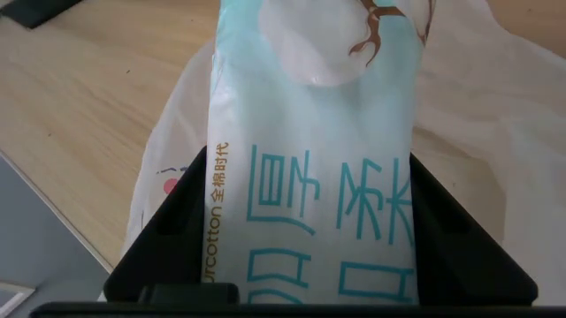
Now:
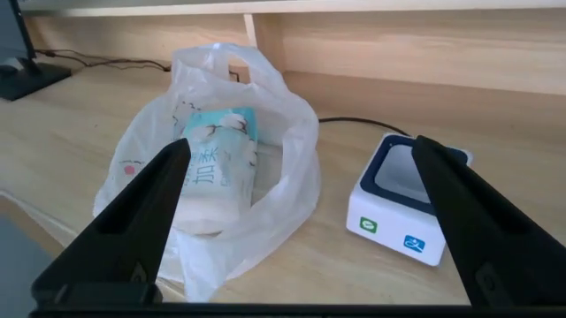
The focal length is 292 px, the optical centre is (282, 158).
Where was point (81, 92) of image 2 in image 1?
[110, 17]
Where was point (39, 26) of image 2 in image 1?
out of view
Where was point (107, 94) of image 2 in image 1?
[142, 21]
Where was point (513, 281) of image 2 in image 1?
on the gripper
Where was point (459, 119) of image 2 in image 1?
out of view
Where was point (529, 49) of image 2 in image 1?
out of view
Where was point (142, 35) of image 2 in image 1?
out of view
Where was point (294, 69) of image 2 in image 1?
out of view
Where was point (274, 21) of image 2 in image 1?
out of view
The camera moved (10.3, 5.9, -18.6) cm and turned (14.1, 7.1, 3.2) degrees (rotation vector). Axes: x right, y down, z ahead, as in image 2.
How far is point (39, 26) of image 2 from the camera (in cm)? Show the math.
Same point in image 1: out of view, so can't triangulate
Depth by eye: about 107.5 cm
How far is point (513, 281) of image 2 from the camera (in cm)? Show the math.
Same point in image 1: it moves with the camera, so can't triangulate
Depth by eye: about 6.8 cm
